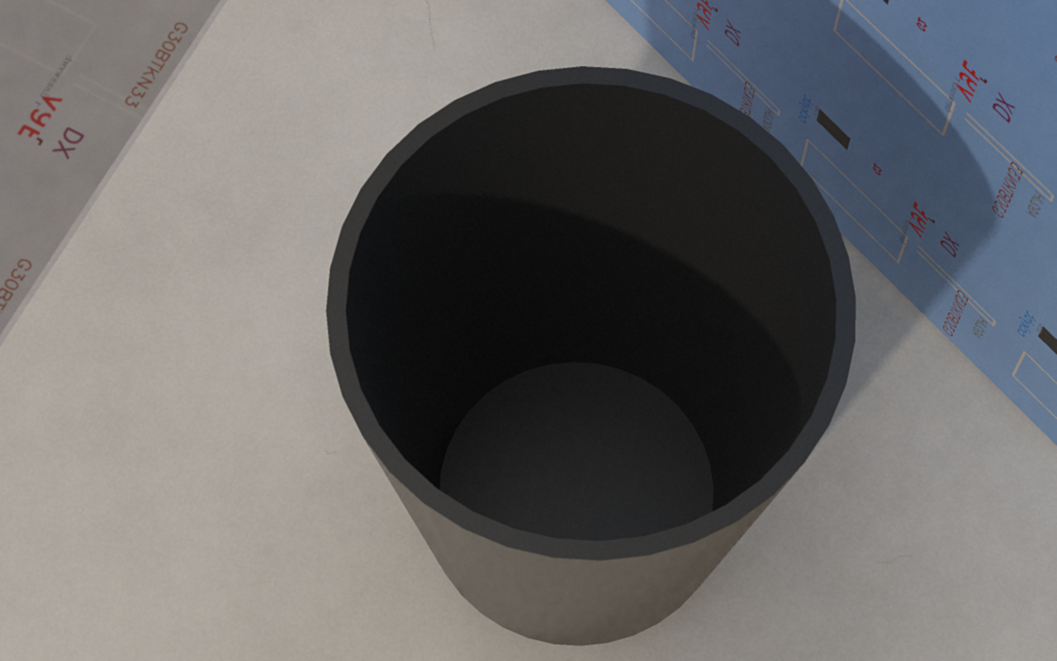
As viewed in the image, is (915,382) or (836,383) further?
(915,382)

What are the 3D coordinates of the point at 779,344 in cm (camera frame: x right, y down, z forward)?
(4.1, 0.2, 44.9)

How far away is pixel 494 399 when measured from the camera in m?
0.507

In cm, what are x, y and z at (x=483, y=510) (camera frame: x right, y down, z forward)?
(-0.8, 3.3, 50.0)

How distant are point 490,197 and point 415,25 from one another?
99 millimetres

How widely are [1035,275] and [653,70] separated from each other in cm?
10.3

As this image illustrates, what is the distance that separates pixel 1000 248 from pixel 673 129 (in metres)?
0.071

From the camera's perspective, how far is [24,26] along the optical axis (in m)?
1.569

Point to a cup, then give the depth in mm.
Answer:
(589, 340), 502 mm

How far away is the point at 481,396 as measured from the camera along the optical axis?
50.7 cm

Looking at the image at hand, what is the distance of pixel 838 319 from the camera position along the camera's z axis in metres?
0.414

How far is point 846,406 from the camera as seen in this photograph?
51.2 centimetres

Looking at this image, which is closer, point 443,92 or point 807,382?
point 807,382

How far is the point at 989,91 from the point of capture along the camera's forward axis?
0.434 meters

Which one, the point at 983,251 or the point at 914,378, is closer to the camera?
the point at 983,251

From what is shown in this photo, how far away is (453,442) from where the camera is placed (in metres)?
0.504

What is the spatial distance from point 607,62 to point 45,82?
1064 mm

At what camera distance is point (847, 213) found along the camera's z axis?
0.514 m
